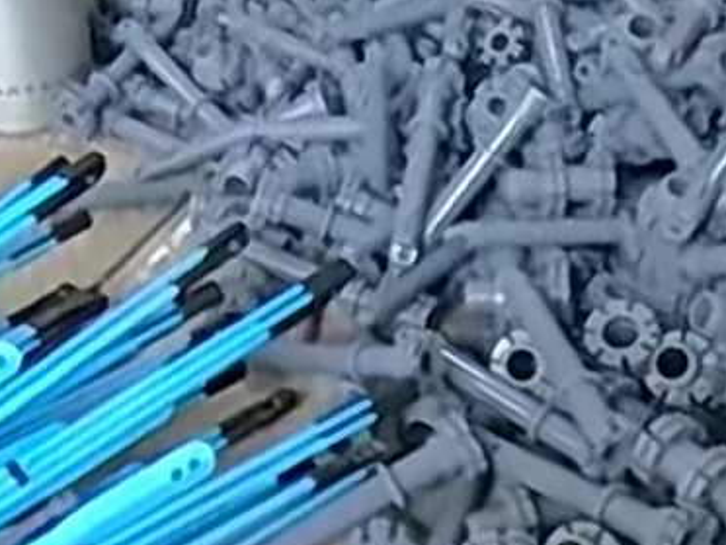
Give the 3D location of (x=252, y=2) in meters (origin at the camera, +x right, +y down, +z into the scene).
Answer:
(-0.058, -0.142, 0.762)

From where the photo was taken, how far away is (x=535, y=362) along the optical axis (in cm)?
48.8

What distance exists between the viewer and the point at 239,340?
43.8 centimetres

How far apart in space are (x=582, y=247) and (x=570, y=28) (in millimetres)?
113

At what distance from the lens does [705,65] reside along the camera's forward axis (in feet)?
1.724

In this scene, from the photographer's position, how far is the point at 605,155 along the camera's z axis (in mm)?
567

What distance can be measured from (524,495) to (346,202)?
16.1cm

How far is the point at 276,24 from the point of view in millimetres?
717

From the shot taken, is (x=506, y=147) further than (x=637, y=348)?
Yes

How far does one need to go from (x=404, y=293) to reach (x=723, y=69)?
0.141 metres

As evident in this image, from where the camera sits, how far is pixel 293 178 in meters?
0.626

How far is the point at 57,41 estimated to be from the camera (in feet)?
2.256

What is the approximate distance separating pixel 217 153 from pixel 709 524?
310 millimetres

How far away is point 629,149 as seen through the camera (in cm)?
56.6

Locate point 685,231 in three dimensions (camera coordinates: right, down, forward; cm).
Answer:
(10.8, -1.4, 49.6)

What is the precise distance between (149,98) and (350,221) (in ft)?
0.596

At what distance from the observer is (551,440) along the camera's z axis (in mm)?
474

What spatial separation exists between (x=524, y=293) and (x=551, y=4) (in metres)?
0.160

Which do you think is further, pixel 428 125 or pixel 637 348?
pixel 428 125

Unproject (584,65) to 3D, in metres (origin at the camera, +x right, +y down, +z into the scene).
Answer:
(0.089, -0.084, 0.593)
